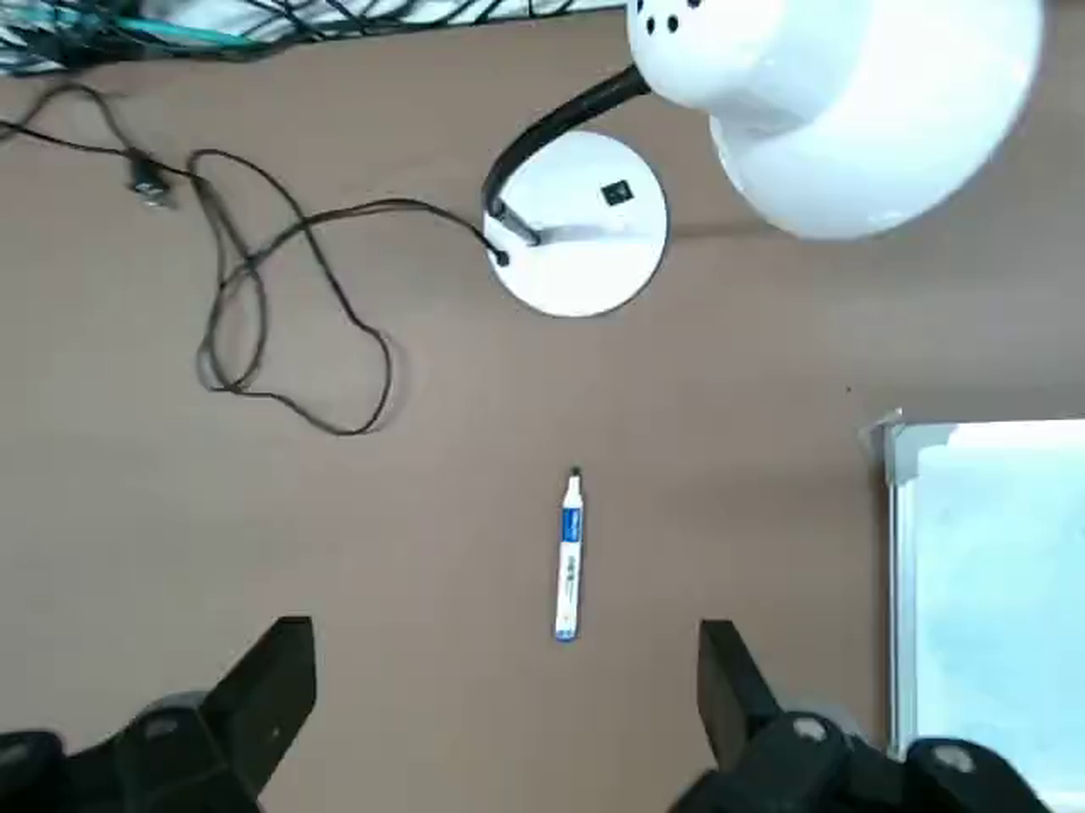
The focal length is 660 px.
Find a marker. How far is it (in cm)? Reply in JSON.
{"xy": [570, 546], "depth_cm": 51.2}
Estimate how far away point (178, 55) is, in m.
0.534
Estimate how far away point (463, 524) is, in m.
0.529
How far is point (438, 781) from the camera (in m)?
0.539
